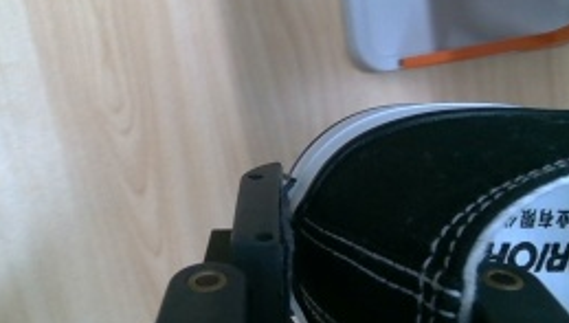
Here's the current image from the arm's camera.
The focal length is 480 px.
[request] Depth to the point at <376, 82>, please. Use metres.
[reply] Maybe 0.339 metres.
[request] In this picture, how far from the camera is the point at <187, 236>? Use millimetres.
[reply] Estimated at 303 millimetres.
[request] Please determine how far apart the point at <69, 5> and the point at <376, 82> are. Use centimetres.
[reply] I'd say 20.2 centimetres.
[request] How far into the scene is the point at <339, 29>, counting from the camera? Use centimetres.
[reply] 32.6 centimetres or so.
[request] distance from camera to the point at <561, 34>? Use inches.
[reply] I'd estimate 11.7 inches.
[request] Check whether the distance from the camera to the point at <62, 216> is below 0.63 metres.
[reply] yes
